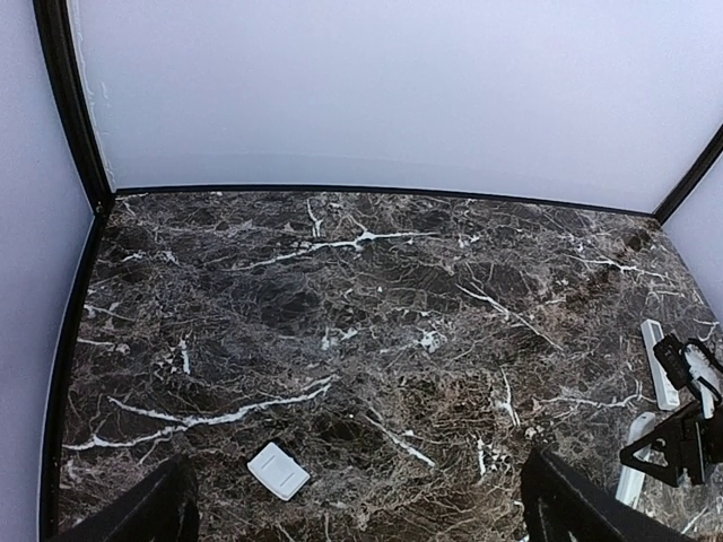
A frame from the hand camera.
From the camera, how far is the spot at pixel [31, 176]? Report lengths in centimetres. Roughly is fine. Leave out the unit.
32
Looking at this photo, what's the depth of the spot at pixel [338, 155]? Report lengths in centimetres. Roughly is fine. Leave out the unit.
54
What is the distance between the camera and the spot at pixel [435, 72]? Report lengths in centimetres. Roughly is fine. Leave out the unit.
45
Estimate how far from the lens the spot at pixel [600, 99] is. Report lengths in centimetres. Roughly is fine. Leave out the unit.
50
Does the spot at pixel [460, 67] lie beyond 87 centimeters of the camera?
nope
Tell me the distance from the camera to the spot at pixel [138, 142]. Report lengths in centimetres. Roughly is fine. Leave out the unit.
46
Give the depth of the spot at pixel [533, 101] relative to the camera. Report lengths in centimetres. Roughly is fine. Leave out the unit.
50
